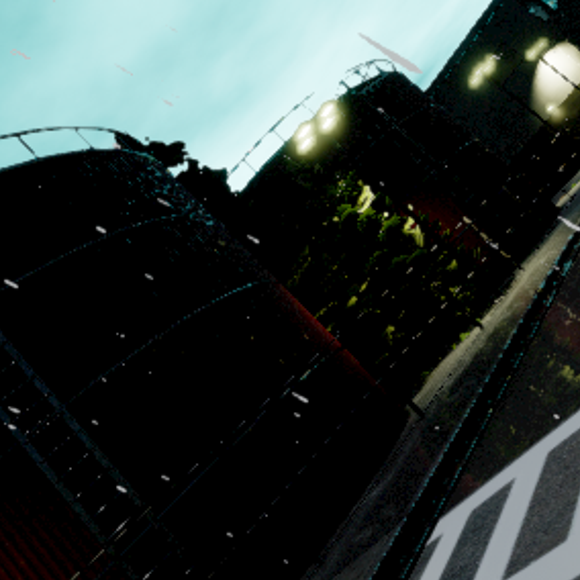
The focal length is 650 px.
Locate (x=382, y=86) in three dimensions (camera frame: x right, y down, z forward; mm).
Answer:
(4839, -10426, 31664)

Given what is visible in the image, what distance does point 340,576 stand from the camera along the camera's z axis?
34.8ft

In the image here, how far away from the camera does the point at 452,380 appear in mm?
18365

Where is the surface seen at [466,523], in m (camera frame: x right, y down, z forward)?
(2.12, 2.64, 8.09)

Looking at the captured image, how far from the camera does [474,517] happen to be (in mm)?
7982

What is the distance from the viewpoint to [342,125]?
3198 centimetres

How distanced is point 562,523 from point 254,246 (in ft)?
75.1

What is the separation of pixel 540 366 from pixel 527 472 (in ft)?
12.5

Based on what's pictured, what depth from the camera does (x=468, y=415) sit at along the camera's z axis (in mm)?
11485

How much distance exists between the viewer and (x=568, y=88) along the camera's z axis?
54.6 meters

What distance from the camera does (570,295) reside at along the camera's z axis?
1336 cm

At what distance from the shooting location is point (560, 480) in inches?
254

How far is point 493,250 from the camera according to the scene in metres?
30.6

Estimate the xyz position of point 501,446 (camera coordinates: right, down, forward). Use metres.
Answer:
(2.97, 2.06, 9.29)
